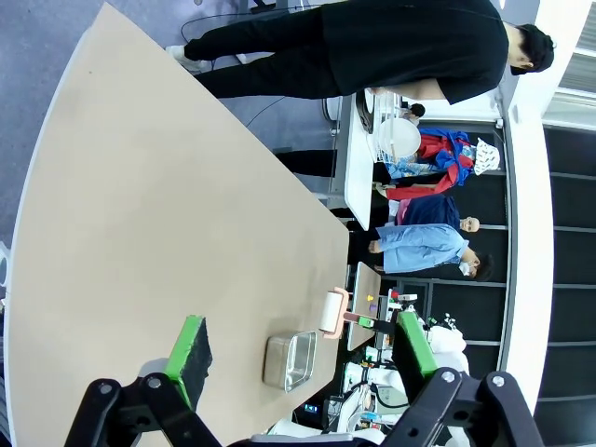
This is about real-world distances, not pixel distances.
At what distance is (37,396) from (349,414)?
241.9 centimetres

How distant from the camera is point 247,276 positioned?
1.926ft

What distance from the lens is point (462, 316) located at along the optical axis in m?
4.060

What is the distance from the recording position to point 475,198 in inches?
161.14

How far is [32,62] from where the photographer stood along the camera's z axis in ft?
2.530

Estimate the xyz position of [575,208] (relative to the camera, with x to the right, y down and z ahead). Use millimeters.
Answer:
(3654, -268, 3353)

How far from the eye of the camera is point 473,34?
0.857 meters

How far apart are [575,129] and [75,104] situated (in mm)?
5288

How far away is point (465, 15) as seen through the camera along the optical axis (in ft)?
2.755

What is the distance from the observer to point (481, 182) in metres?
4.072

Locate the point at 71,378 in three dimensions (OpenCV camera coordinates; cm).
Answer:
(-22.1, 14.7, 25.6)

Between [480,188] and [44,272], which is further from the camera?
[480,188]

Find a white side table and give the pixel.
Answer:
(358, 182)

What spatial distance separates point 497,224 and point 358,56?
150.29 inches

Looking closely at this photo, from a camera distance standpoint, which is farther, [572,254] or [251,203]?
[572,254]

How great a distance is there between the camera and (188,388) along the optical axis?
104 mm

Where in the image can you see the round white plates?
(396, 139)

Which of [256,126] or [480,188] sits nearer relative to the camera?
[256,126]

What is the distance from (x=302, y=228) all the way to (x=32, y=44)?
108.6 centimetres
